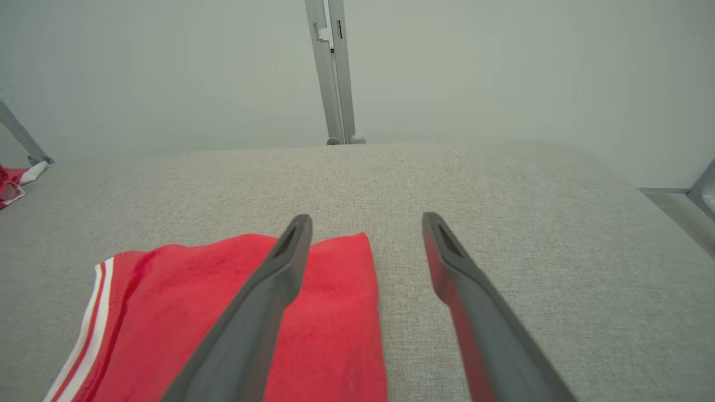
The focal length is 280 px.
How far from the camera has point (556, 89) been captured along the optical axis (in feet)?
2.022

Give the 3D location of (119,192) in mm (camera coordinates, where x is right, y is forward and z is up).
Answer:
(-330, 373, 9)

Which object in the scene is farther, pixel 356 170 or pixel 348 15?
pixel 348 15

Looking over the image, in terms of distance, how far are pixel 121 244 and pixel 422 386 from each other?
12.88 inches

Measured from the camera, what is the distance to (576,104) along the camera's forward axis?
63.2 centimetres

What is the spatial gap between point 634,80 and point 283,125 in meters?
0.837

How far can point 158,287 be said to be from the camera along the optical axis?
203 millimetres

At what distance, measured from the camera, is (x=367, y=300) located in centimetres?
19.3

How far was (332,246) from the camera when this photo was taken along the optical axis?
22.8cm

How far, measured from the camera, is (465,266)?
0.262 feet

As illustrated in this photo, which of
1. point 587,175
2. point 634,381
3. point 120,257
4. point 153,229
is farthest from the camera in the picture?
point 587,175

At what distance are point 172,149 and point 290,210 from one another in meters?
0.712

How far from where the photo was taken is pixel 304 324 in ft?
0.593

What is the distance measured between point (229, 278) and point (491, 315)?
0.194m

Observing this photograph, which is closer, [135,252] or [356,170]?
[135,252]

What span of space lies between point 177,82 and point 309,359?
2.553 feet

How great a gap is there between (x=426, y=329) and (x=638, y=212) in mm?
287

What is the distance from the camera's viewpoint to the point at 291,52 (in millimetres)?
621

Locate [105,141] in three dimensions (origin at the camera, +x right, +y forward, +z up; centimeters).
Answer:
(-77.0, 81.5, 17.7)

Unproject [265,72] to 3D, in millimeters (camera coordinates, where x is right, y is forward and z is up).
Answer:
(-218, 654, 304)

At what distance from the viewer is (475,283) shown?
0.074 metres

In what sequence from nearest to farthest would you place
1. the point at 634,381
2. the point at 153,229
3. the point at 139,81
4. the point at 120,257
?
the point at 634,381, the point at 120,257, the point at 153,229, the point at 139,81

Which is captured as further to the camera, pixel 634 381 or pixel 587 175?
pixel 587 175
